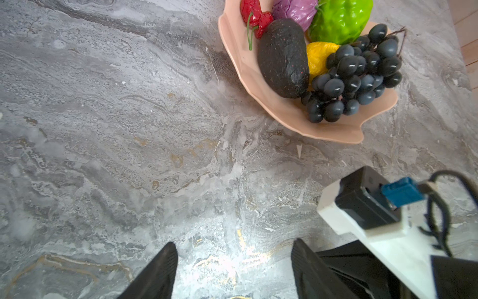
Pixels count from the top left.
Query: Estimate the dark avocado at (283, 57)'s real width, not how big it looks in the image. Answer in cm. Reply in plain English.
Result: The true width of the dark avocado at (283, 57) is 6.0 cm.
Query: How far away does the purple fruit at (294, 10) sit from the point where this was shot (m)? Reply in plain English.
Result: Looking through the camera, the purple fruit at (294, 10) is about 0.205 m away.
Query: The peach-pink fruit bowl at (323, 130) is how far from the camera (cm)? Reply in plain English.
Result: Relative to the camera, the peach-pink fruit bowl at (323, 130) sits at a depth of 20.5 cm.
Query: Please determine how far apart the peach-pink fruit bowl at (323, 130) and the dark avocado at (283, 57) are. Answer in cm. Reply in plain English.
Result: The peach-pink fruit bowl at (323, 130) and the dark avocado at (283, 57) are 9.4 cm apart.
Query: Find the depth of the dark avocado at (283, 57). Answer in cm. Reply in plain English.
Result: The dark avocado at (283, 57) appears at a camera distance of 19.5 cm.
